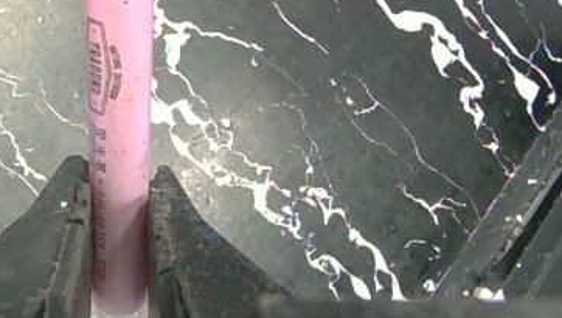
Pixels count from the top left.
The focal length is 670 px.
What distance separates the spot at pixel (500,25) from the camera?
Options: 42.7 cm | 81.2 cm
42.7 cm
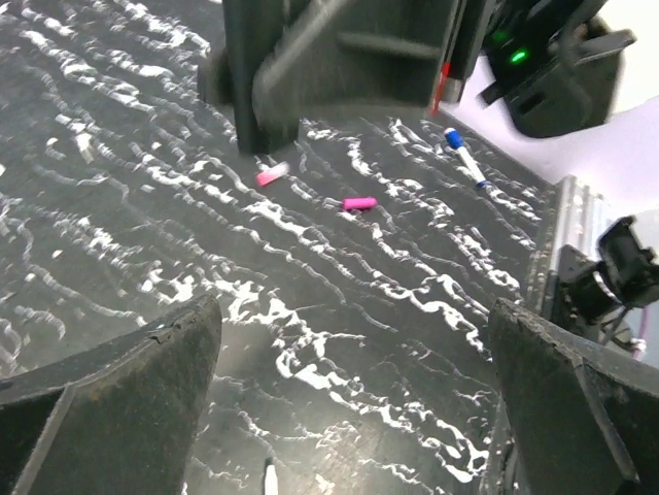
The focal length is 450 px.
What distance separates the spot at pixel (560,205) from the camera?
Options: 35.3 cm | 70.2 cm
70.2 cm
